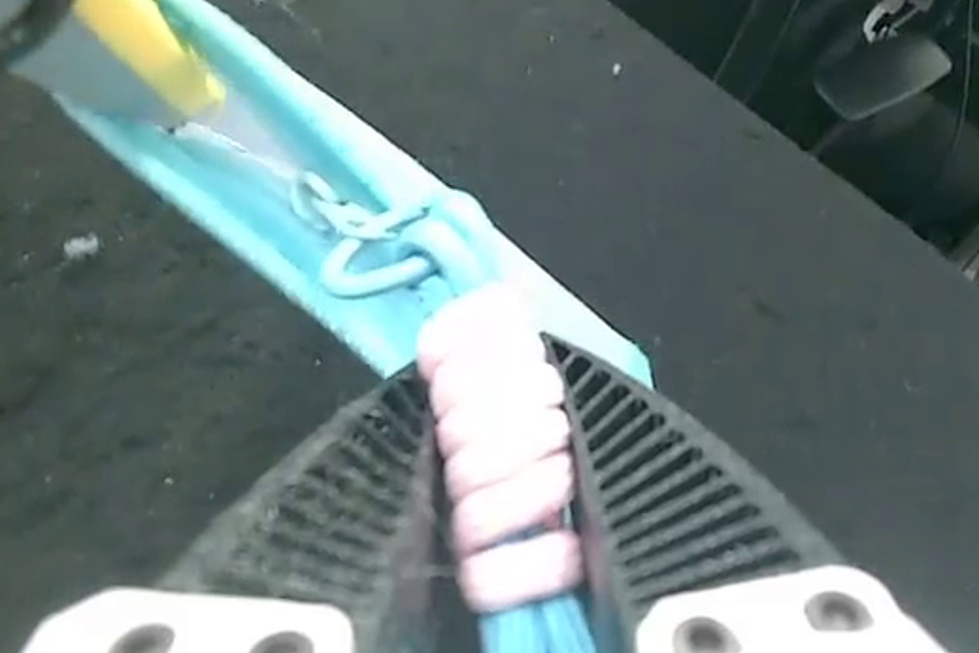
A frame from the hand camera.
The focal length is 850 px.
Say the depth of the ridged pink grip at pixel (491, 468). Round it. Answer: About 0.11 m from the camera.
